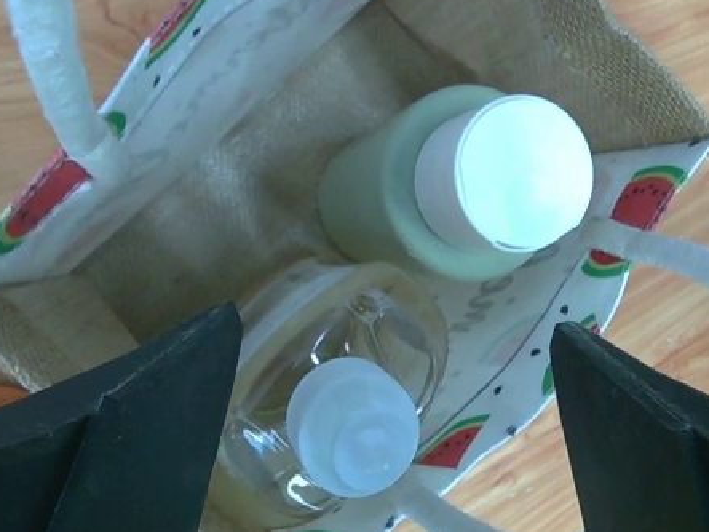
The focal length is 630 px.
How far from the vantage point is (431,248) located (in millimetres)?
211

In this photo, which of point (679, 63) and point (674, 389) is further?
point (679, 63)

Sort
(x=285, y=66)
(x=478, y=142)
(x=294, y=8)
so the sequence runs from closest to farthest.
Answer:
(x=478, y=142) → (x=294, y=8) → (x=285, y=66)

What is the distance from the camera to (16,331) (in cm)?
16.6

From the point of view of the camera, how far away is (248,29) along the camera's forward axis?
0.706ft

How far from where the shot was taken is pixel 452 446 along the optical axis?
7.90 inches

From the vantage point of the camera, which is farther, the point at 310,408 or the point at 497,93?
the point at 497,93

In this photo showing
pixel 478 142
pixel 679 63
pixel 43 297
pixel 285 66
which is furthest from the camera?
pixel 679 63

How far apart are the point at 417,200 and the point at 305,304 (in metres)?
0.05

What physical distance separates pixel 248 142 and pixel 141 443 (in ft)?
0.78

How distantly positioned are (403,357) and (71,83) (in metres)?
0.11

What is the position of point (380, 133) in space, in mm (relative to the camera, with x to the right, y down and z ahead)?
(10, -49, 231)

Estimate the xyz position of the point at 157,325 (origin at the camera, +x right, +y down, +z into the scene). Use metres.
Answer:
(-0.095, 0.028, 0.309)

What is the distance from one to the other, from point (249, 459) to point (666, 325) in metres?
0.31

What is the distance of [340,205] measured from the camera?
0.27 meters

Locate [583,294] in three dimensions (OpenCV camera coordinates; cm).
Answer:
(7.9, 1.0, 21.1)

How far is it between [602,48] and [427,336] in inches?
4.47

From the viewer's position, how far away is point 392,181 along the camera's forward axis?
0.21 meters

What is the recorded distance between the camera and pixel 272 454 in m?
0.17

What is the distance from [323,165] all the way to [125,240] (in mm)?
104

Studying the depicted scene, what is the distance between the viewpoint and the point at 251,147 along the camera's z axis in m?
0.32

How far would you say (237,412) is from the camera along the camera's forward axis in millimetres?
174

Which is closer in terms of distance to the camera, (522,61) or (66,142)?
(66,142)
